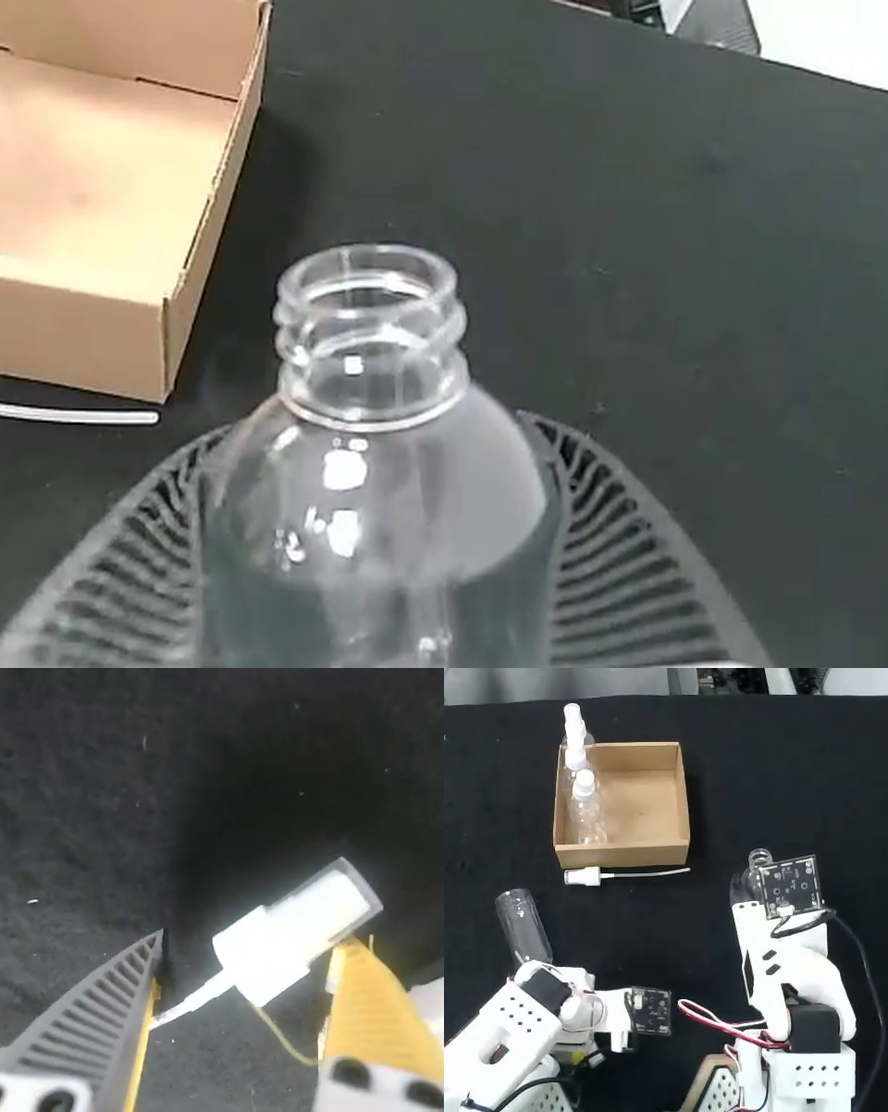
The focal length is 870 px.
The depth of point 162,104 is 0.34 m.
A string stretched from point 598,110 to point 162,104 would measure 0.18 m.
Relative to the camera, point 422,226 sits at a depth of 0.32 m.
